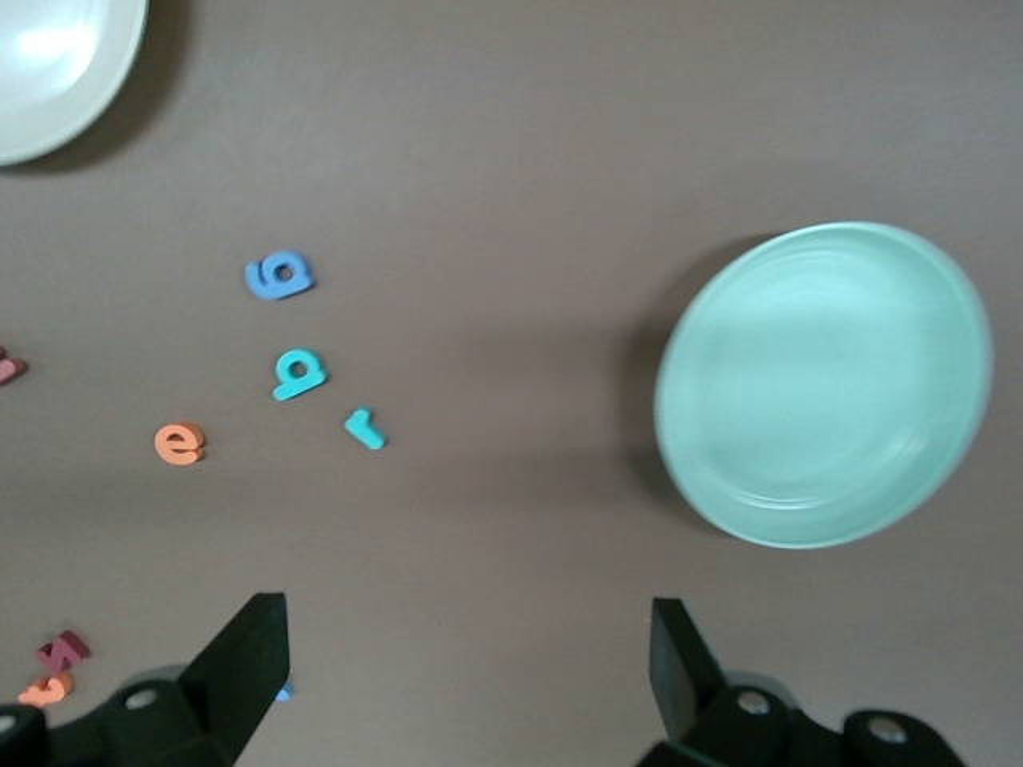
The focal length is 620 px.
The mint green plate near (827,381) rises 0.023 metres from the table.
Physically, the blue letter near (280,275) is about 0.034 metres in length.
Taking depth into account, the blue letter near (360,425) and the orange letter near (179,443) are 0.108 metres apart.
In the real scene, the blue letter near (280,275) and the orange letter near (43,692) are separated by 0.328 metres, point to point.
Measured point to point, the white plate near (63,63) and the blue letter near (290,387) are 0.201 metres apart.
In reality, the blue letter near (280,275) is 0.024 metres wide.
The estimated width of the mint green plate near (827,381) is 0.201 metres.
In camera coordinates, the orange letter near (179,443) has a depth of 0.368 metres.
